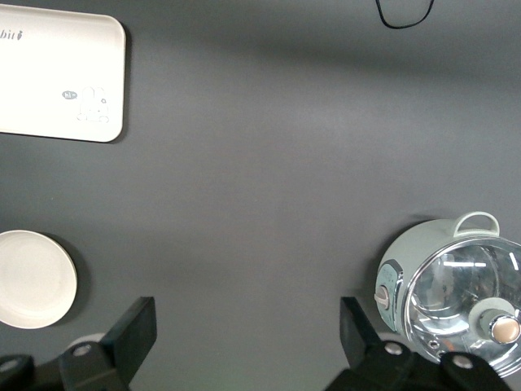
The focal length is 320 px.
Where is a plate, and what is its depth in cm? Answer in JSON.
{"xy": [38, 281], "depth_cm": 62.4}
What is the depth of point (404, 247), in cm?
55.9
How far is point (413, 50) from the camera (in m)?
0.573
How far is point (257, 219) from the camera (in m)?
0.615
